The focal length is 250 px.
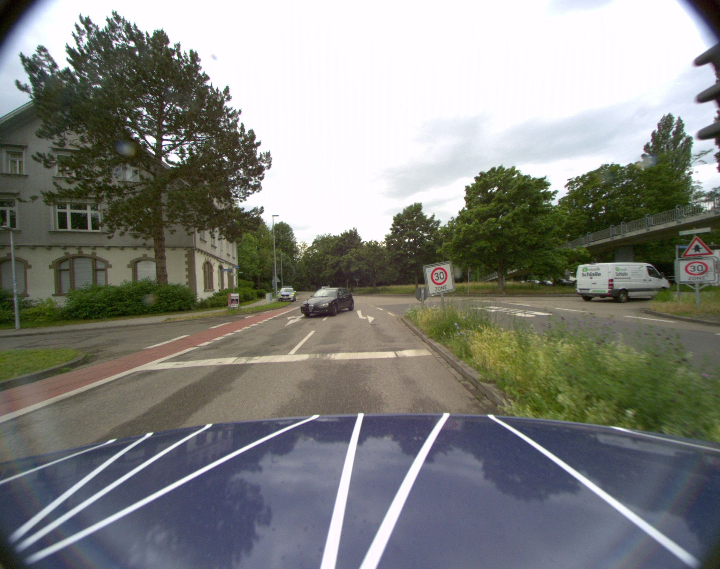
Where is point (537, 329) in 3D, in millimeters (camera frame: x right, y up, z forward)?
(6003, -1428, 8636)

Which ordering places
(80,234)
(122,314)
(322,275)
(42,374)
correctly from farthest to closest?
(322,275)
(80,234)
(122,314)
(42,374)

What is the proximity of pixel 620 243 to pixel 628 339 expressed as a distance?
25449 millimetres

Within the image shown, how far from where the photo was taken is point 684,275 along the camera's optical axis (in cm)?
957

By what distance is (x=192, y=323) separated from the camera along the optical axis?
13.4m

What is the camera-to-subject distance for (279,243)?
7051 cm

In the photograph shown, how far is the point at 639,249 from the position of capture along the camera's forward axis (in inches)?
1113

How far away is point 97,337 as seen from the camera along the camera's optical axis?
33.0ft

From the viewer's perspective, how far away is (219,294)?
2192 centimetres

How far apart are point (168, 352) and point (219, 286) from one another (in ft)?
68.6

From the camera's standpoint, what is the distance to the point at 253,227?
16.6 m

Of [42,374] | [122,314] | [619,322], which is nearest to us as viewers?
[42,374]

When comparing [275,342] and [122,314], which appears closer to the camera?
[275,342]

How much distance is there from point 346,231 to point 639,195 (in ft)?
143

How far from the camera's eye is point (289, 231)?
71.8 metres

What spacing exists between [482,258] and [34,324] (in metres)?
32.9

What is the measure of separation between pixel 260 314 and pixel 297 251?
5894 cm

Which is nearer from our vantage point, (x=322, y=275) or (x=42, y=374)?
(x=42, y=374)

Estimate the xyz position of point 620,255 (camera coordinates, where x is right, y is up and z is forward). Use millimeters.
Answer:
(25411, 3092, 24765)

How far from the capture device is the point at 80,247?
17094mm

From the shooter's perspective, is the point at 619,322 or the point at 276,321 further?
the point at 276,321

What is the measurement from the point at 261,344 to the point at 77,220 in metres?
26.3

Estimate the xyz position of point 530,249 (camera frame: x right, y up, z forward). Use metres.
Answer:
(18.13, 4.04, 27.15)
